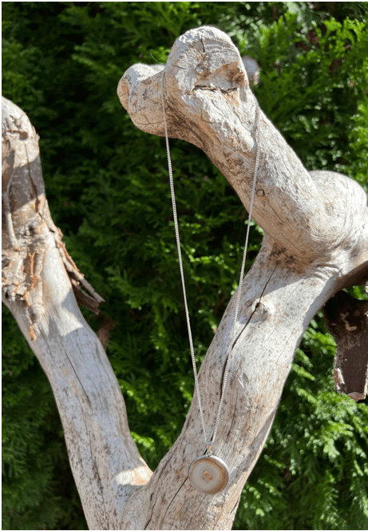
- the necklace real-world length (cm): 22
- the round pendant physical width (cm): 2
